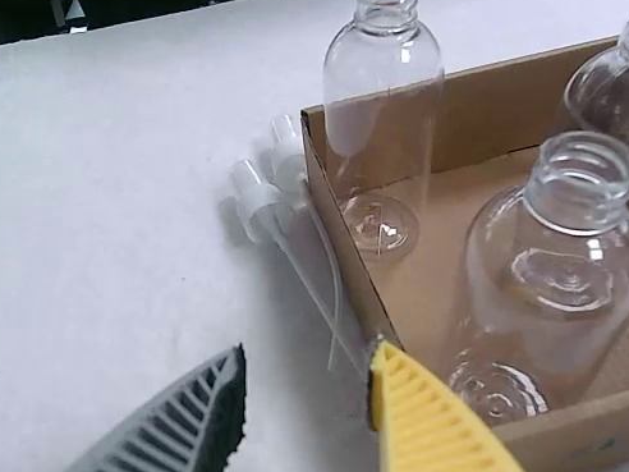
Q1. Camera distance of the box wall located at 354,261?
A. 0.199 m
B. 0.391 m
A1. A

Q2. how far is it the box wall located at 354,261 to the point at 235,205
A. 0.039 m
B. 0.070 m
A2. B

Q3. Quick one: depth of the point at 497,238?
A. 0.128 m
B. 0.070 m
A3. A

